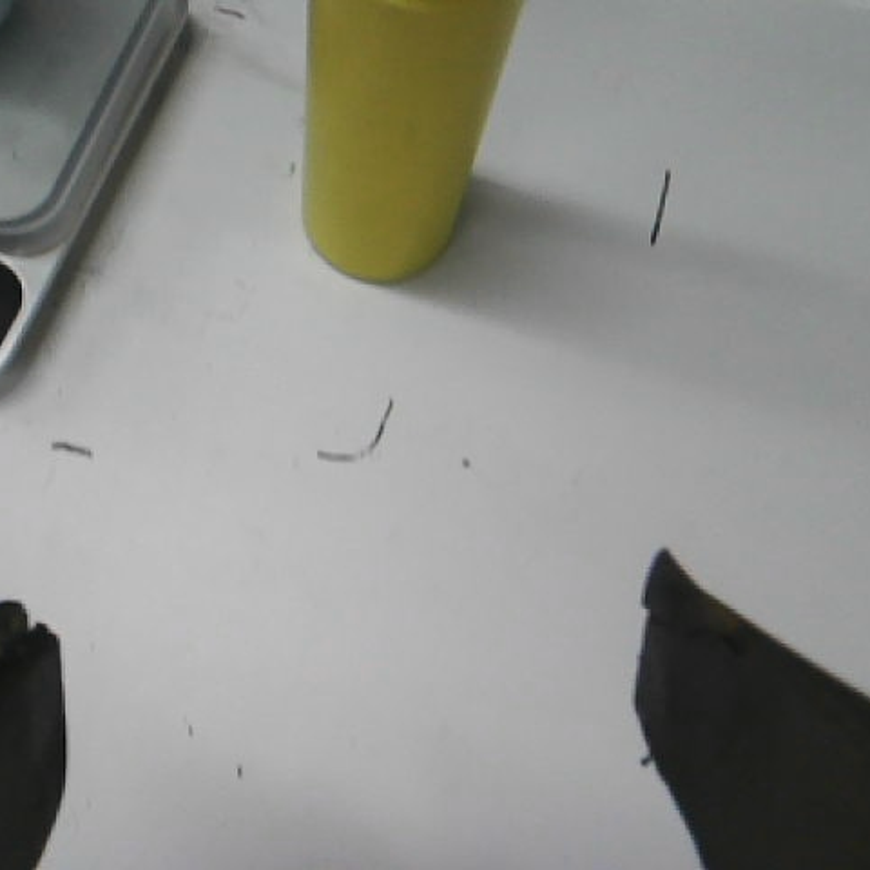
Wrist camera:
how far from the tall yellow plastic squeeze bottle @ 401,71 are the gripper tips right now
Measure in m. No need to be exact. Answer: 0.19 metres.
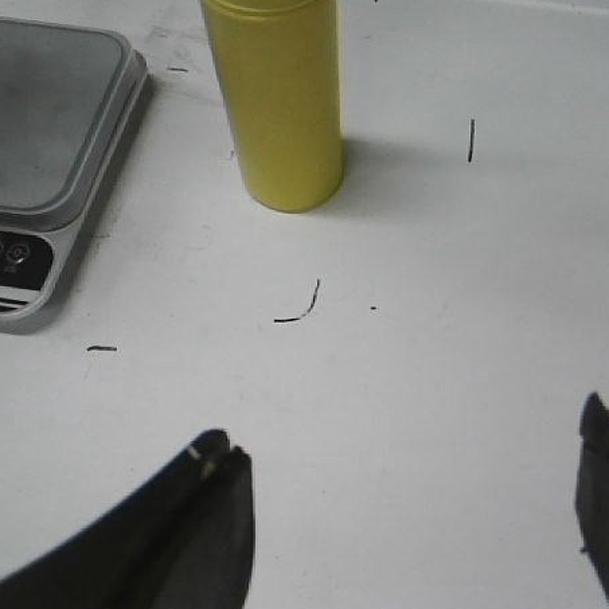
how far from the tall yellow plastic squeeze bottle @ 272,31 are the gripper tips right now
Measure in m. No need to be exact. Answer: 0.24 metres.
